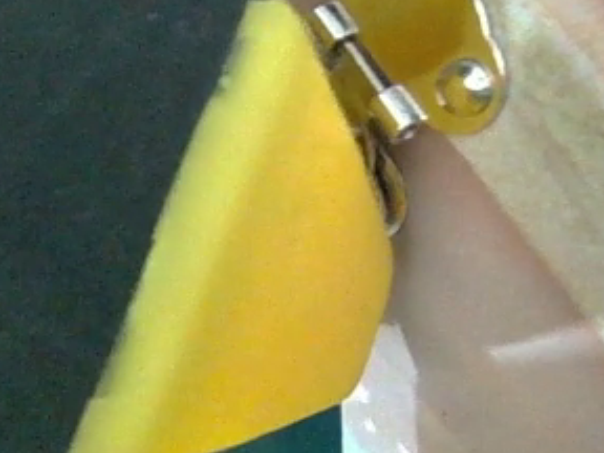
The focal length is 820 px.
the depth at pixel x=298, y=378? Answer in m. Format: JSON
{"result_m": 0.065}
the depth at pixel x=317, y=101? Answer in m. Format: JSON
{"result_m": 0.059}
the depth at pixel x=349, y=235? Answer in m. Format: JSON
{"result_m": 0.065}
